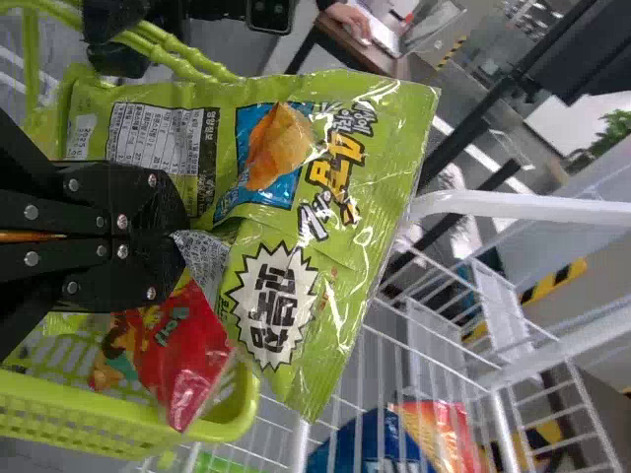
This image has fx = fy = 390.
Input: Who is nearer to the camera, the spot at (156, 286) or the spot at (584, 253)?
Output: the spot at (156, 286)
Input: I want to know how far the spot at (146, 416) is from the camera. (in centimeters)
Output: 26.3 centimetres
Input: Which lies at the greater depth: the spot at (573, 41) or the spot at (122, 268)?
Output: the spot at (573, 41)
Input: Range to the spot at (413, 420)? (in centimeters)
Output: 39.2 centimetres
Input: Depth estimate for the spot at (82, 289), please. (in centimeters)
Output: 11.4 centimetres
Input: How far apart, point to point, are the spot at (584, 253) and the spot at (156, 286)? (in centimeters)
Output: 197.7 centimetres
